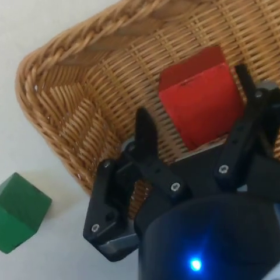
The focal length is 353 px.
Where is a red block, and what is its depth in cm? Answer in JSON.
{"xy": [200, 96], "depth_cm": 23.8}
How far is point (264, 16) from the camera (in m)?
0.262
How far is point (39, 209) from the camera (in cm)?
36.1
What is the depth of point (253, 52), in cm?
27.5
